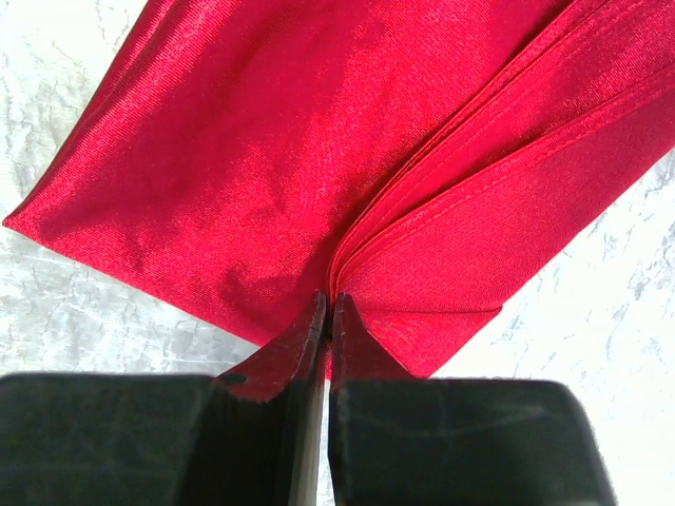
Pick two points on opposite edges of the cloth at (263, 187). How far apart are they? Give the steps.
Physical size ≈ 21.5 cm
Endpoints: (36, 187), (625, 187)
Size in pixels = 625 - 36 = 589 px
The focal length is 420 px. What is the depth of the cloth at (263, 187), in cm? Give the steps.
Depth = focal length * physical size / size in pixels = 420 * 21.5 / 589 = 15.3 cm
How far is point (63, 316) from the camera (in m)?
0.147
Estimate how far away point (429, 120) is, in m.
0.153
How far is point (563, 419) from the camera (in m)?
0.032
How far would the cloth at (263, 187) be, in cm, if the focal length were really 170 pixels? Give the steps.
Depth = focal length * physical size / size in pixels = 170 * 21.5 / 589 = 6.2 cm
